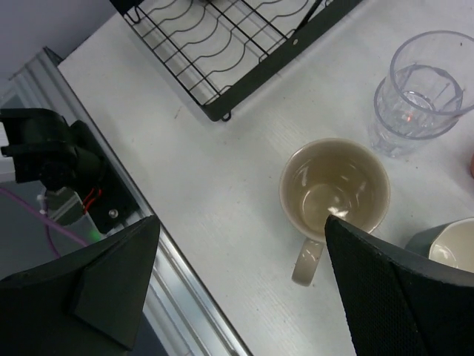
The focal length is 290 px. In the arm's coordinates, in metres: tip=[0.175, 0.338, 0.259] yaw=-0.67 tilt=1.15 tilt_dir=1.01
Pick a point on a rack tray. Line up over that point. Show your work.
Rack tray: at (221, 47)
Spot straight below the gripper: (286, 243)
Gap right in the image ≈ -0.085 m
Gap up in the image ≈ 0.295 m
Image right, in the arm's axes = (cos(yaw), sin(yaw)) = (cos(-0.67), sin(-0.67)) = (0.784, -0.621)
Image up, in the arm's axes = (-sin(yaw), cos(yaw)) = (0.621, 0.784)
Move = gap right × image right + gap up × image up = -0.085 × (0.784, -0.621) + 0.295 × (0.621, 0.784) = (0.117, 0.284) m
Goal = tip + move = (0.175, 0.338) + (0.117, 0.284) = (0.292, 0.622) m
Length of the move = √(0.117² + 0.284²) = 0.307 m
Lined up before moving (within 0.02 m)? 0.307 ≥ 0.02, so no
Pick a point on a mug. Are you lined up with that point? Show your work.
Mug: at (333, 176)
Spot straight below the gripper: (286, 243)
Gap right in the image ≈ 0.061 m
Gap up in the image ≈ 0.068 m
Image right, in the arm's axes = (cos(yaw), sin(yaw)) = (cos(-0.67), sin(-0.67)) = (0.784, -0.621)
Image up, in the arm's axes = (-sin(yaw), cos(yaw)) = (0.621, 0.784)
Move = gap right × image right + gap up × image up = 0.061 × (0.784, -0.621) + 0.068 × (0.621, 0.784) = (0.090, 0.015) m
Goal = tip + move = (0.175, 0.338) + (0.090, 0.015) = (0.265, 0.353) m
Length of the move = √(0.090² + 0.015²) = 0.091 m
Lined up (within 0.02 m)? 0.091 ≥ 0.02, so no
